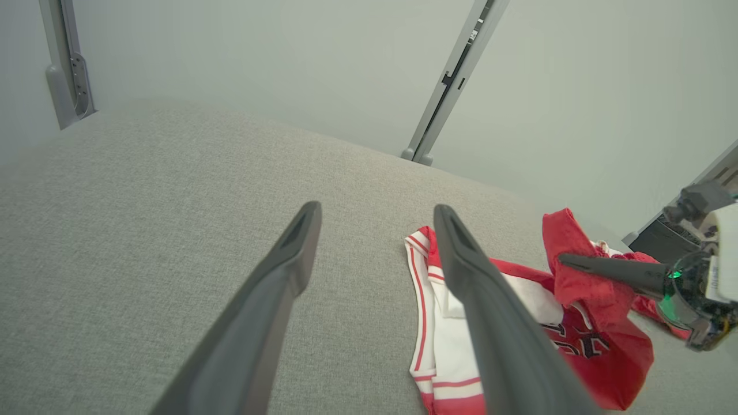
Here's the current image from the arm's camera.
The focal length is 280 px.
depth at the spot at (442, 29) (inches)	29.3
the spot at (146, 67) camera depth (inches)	30.6
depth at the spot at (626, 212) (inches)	43.0
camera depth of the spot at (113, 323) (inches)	7.8
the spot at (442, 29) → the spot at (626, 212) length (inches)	41.1
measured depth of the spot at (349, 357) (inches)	9.4
